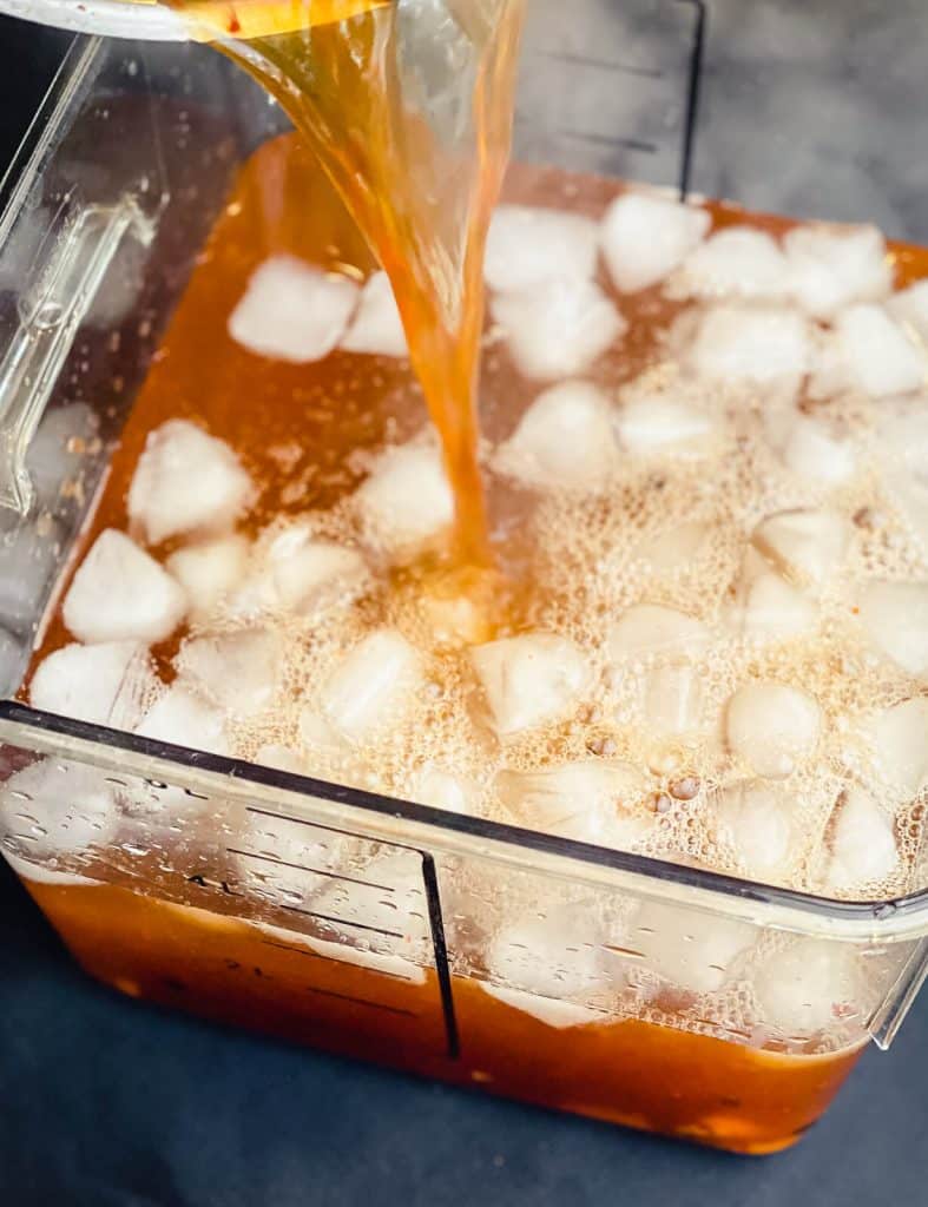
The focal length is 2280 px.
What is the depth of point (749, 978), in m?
0.48
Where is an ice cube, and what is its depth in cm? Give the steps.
Pixel: (580, 802)
Opposite edges: (497, 790), (652, 815)
Size in the image = sqrt((652 - 497)**2 + (815 - 790)**2) = 157 px
Real size ~ 3.6 cm
Depth = focal length * real size / size in the image = 2280 * 3.6 / 157 = 52.3 cm
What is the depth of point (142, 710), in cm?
54.2
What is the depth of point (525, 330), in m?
0.62
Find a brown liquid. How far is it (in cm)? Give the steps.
Pixel: (414, 1027)
Opposite edges: (34, 895), (813, 1118)
Size in the image = sqrt((813 - 34)**2 + (1118 - 895)**2) = 810 px
Real size ~ 19.0 cm
Depth = focal length * real size / size in the image = 2280 * 19.0 / 810 = 53.5 cm
